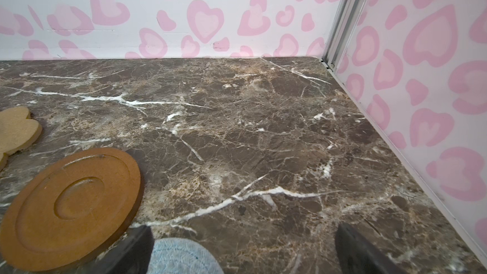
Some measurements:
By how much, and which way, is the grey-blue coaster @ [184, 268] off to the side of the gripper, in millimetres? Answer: Roughly 45 millimetres left for the grey-blue coaster @ [184, 268].
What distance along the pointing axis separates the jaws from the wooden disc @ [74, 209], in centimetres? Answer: I'd say 6.3 centimetres.
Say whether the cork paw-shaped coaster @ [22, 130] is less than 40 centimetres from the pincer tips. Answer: Yes.
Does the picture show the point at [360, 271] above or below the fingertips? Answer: The point at [360, 271] appears below the fingertips in the picture.
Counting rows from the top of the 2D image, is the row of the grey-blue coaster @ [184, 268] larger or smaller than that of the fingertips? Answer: The row number is larger for the grey-blue coaster @ [184, 268].
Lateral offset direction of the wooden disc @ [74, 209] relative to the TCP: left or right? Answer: My answer: left.
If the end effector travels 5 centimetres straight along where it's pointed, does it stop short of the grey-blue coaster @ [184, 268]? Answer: No.
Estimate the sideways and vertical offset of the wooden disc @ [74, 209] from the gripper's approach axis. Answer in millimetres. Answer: The sideways and vertical offset from the gripper's axis to the wooden disc @ [74, 209] is 154 millimetres left and 53 millimetres down.
